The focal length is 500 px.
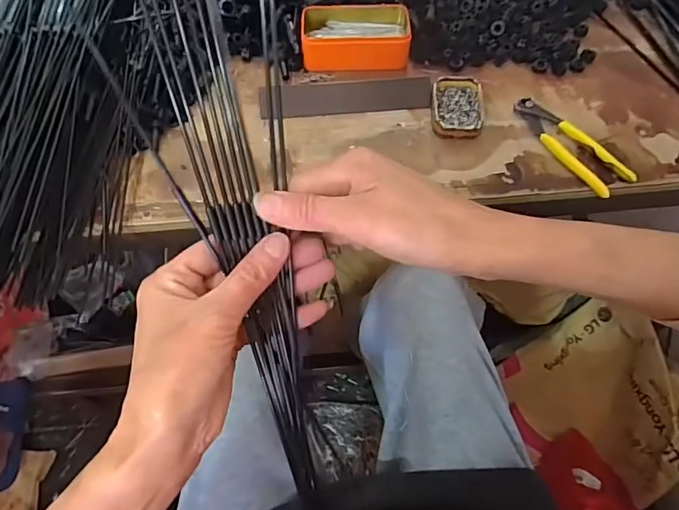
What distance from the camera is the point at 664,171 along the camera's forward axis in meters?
0.55

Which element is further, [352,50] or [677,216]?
[677,216]

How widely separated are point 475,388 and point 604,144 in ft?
1.07

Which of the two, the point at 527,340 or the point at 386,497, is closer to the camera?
the point at 386,497

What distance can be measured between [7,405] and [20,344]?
0.13 m

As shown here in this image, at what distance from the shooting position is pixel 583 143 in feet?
1.89

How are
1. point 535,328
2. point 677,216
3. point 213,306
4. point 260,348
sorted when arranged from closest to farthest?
point 213,306 → point 260,348 → point 677,216 → point 535,328

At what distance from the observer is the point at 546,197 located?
555 mm

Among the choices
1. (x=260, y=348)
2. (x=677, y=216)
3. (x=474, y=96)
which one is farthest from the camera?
(x=677, y=216)

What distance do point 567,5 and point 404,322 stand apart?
0.52 meters

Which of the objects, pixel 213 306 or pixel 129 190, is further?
pixel 129 190

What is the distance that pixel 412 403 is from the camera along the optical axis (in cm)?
53.4

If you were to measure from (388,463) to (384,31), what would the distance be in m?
0.55

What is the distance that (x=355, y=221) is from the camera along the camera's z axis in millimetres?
252

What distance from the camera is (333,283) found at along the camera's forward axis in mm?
1294

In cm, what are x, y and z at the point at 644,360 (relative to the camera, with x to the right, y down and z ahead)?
(56.0, 19.4, 91.1)

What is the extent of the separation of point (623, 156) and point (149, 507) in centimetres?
59.0

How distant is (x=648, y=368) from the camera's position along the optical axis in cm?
90.6

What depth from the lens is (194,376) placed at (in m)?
0.24

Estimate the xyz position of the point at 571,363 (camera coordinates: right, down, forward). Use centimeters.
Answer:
(46.7, 21.7, 99.8)

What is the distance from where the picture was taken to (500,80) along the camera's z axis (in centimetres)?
64.6

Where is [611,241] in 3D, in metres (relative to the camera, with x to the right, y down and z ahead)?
(0.139, -0.007, 0.254)

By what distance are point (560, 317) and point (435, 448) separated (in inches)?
23.91
